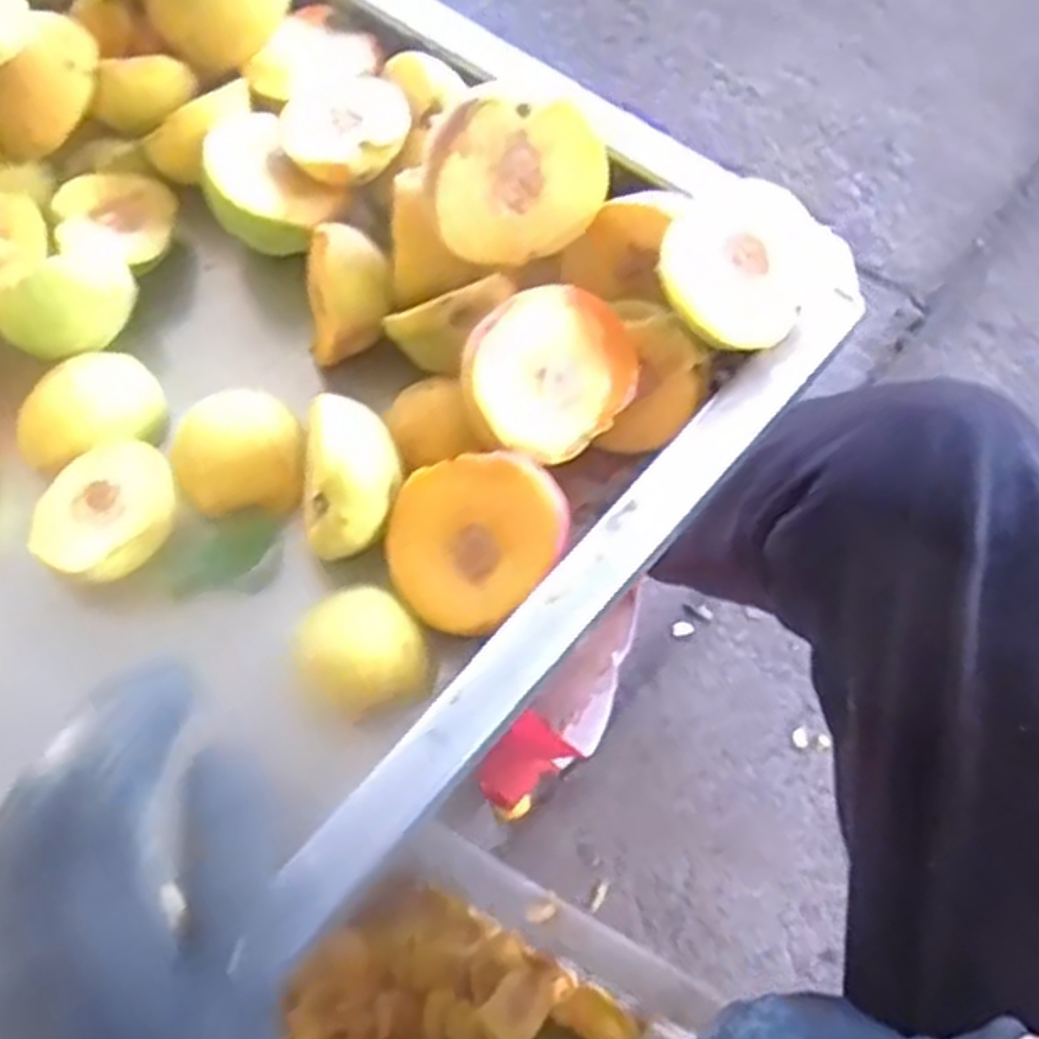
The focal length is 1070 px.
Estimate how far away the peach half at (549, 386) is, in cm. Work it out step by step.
Edges: (550, 284), (549, 465)
True size ≈ 7.0 cm
Size in pixels = √((550 − 549)² + (465 − 284)²) = 181 px
Distance from the camera = focal length × true size ÷ size in pixels = 1070 × 7.0 ÷ 181 = 41.4 cm
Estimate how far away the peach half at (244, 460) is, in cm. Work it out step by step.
Edges: (169, 455), (303, 455)
True size ≈ 5.5 cm
Size in pixels = 303 − 169 = 134 px
Distance from the camera = focal length × true size ÷ size in pixels = 1070 × 5.5 ÷ 134 = 43.9 cm
